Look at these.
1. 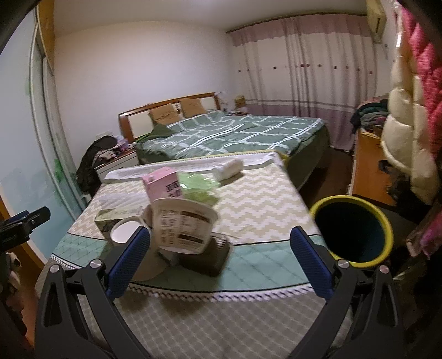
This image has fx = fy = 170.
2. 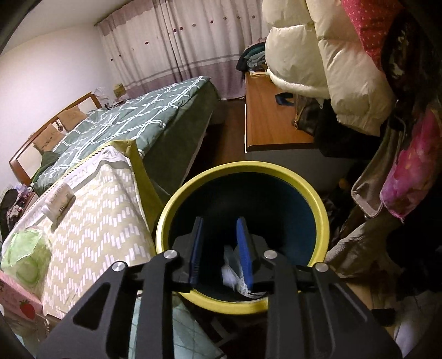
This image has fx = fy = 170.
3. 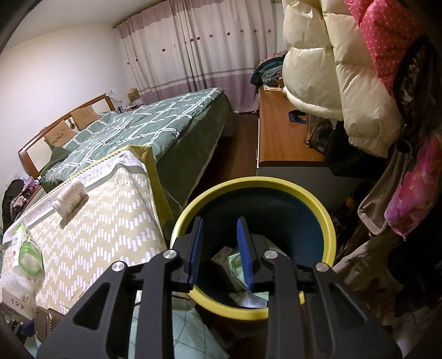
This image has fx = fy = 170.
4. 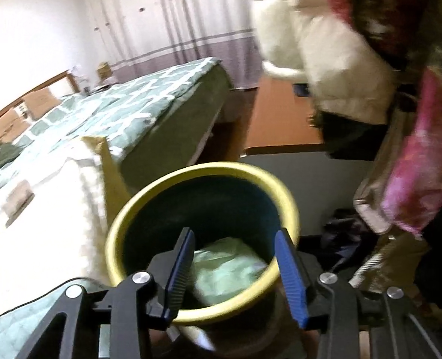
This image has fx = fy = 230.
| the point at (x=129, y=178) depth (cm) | 82 |
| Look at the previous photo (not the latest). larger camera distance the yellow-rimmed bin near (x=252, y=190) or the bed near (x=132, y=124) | bed |
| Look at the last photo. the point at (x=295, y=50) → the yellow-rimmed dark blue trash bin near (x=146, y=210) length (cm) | 31 |
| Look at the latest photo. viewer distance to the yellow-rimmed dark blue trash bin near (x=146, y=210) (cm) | 33 |
